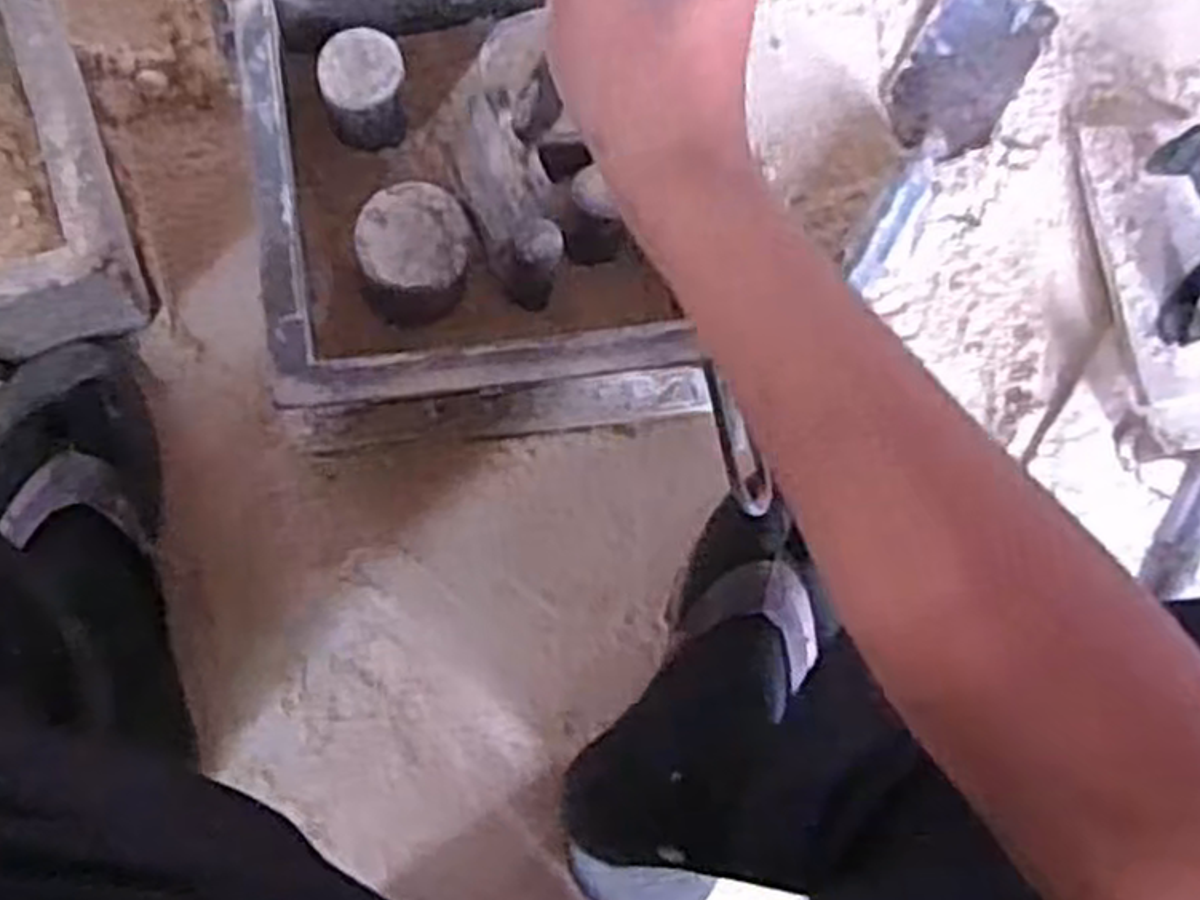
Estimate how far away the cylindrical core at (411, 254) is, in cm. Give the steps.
Edge pixels: (411, 180), (411, 327)
Real span ≈ 7.8 cm
Span in pixels = 327 - 180 = 147 px
Focal length ≈ 1160 px
Depth = focal length * real span / span in pixels = 1160 * 7.8 / 147 = 61.6 cm
